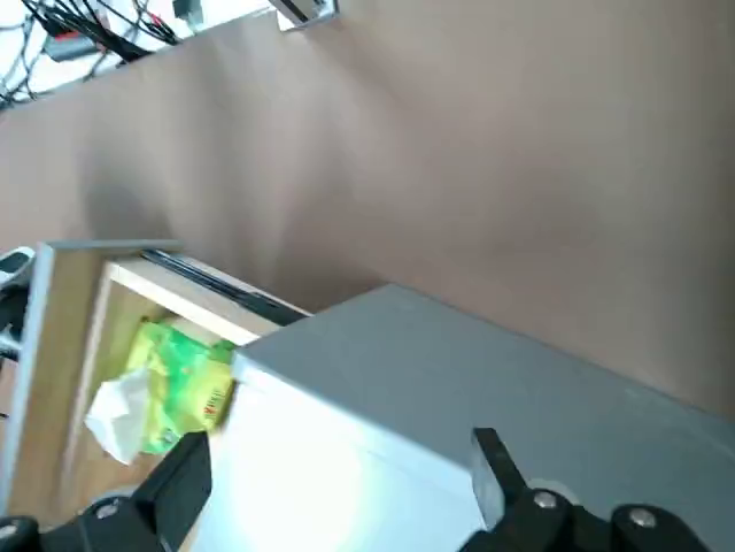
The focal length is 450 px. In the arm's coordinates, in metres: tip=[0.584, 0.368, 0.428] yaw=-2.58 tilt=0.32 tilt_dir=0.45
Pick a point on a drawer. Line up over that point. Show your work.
Drawer: at (93, 288)
Where the gripper would land: (470, 295)
Error right in the picture ~ -0.304 m
Error up in the picture ~ 0.028 m
Picture right, in the arm's axes = (cos(yaw), sin(yaw)) = (cos(-2.58), sin(-2.58)) = (-0.846, -0.533)
Picture up, in the arm's axes = (-sin(yaw), cos(yaw)) = (0.533, -0.846)
Move = error right * picture right + error up * picture up = -0.304 * (-0.846, -0.533) + 0.028 * (0.533, -0.846) = (0.272, 0.138) m
New position = tip + move = (0.584, 0.368) + (0.272, 0.138) = (0.856, 0.506) m
Length of the move = sqrt(0.272**2 + 0.138**2) = 0.305 m
Lined up before moving (within 0.02 m)? 0.305 >= 0.02, so no
